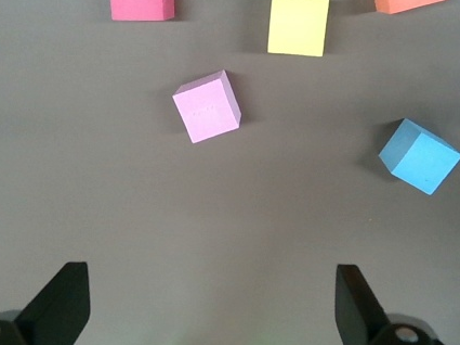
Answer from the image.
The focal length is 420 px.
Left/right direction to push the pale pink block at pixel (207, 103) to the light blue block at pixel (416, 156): right.
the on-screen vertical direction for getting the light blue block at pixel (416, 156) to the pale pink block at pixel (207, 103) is up
